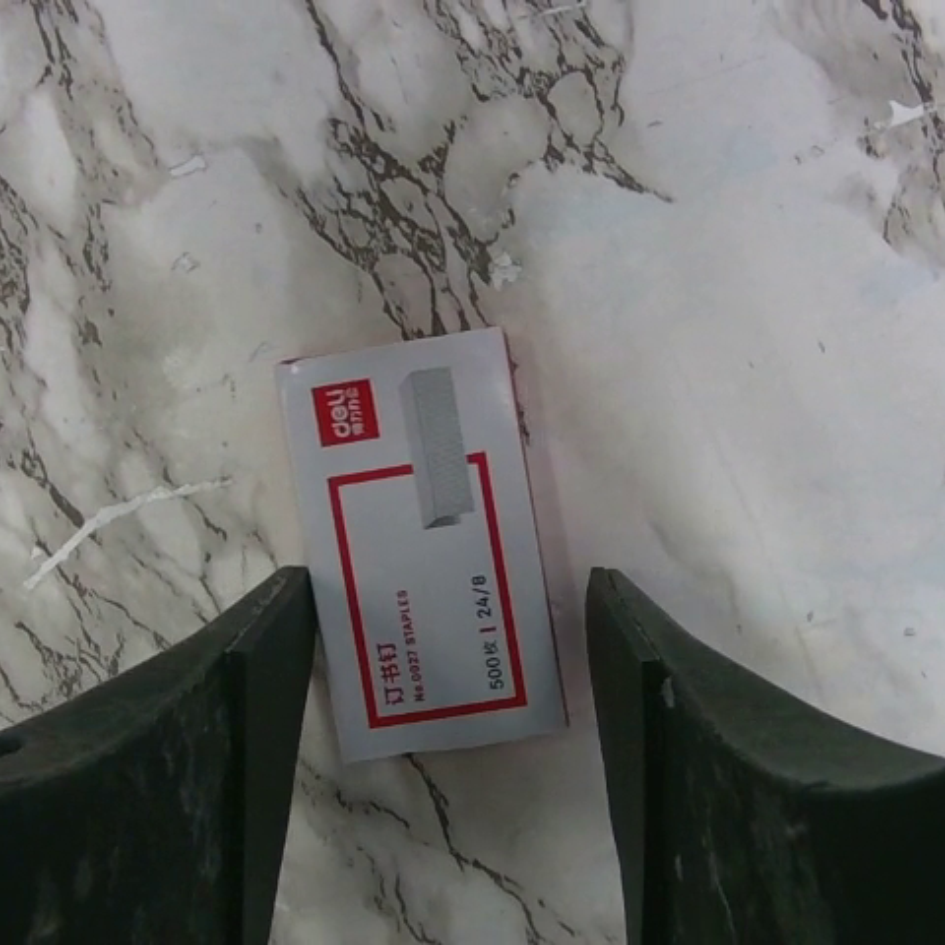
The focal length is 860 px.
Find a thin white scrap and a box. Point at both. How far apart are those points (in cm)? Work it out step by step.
Thin white scrap: pixel (164, 493), depth ≈ 15.4 cm
Box: pixel (402, 428), depth ≈ 14.2 cm
Gap across the image ≈ 4.6 cm
Depth gap = 15.4 - 14.2 = 1.2 cm
Total distance = sqrt(gap across the image^2 + depth gap^2) = sqrt(4.6^2 + 1.2^2) = 4.8 cm
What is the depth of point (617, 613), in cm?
11.7
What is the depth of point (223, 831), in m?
0.090
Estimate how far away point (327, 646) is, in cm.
14.5
